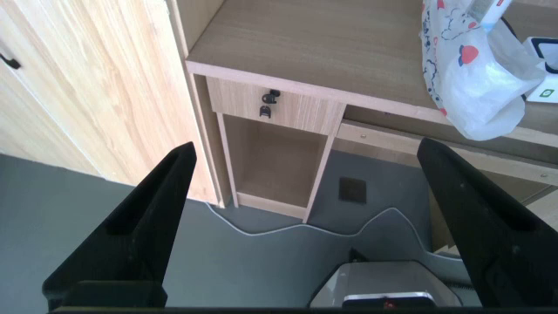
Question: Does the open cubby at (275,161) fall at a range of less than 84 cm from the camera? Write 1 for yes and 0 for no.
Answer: 0

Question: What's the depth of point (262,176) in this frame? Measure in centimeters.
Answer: 104

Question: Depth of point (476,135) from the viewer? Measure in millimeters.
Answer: 446

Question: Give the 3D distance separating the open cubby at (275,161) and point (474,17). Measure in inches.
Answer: 30

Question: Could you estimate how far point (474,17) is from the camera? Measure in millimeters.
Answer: 432

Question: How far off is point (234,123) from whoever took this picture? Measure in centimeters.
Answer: 77

